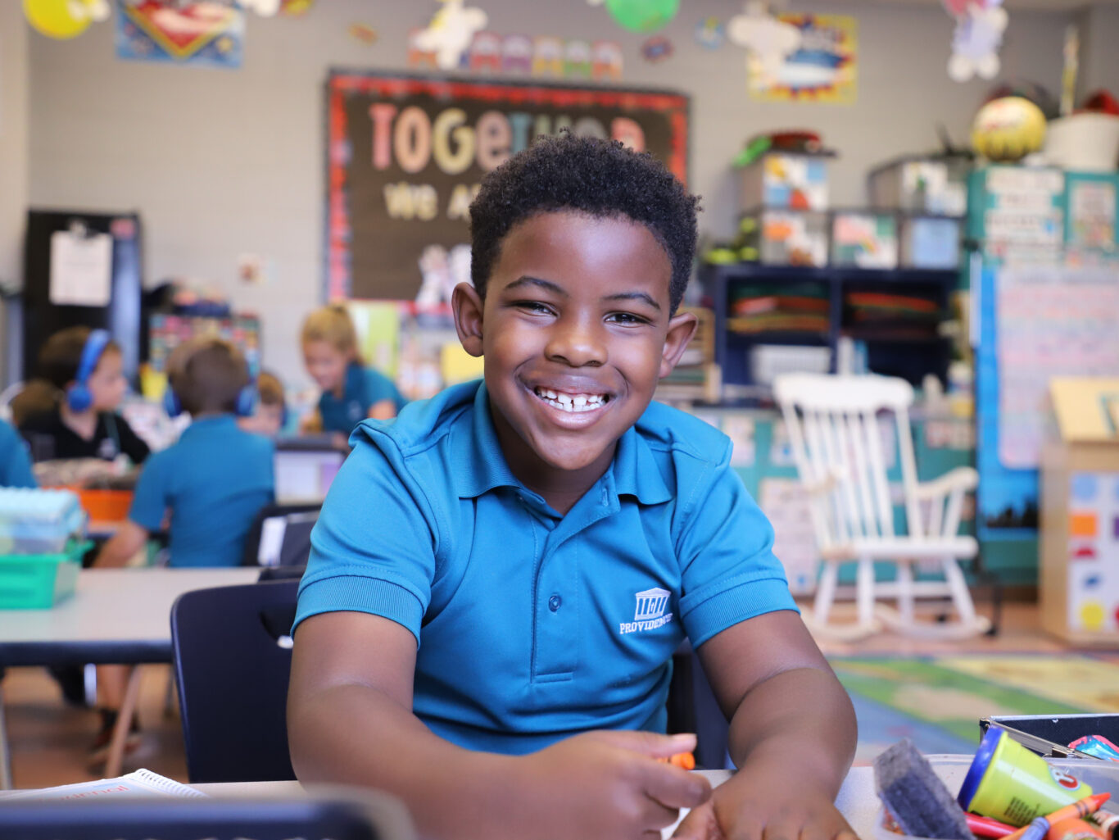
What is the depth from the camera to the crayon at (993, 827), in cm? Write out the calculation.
Edges: (964, 814), (1016, 828)
Physical size across the line of sight ≈ 3.2 cm
Apparent size = √((1016 − 964)² + (828 − 814)²) = 54 px
Focal length ≈ 1030 px
Depth = focal length × physical size / apparent size = 1030 × 3.2 / 54 = 61.0 cm
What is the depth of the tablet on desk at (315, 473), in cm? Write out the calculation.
Edges: (274, 456), (346, 456)
Physical size across the line of sight ≈ 25.1 cm
Apparent size = 346 − 274 = 72 px
Depth = focal length × physical size / apparent size = 1030 × 25.1 / 72 = 359.1 cm
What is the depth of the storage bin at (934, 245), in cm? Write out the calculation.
Edges: (900, 242), (961, 241)
Physical size across the line of sight ≈ 32.4 cm
Apparent size = √((961 − 900)² + (242 − 241)²) = 61 px
Depth = focal length × physical size / apparent size = 1030 × 32.4 / 61 = 547.1 cm
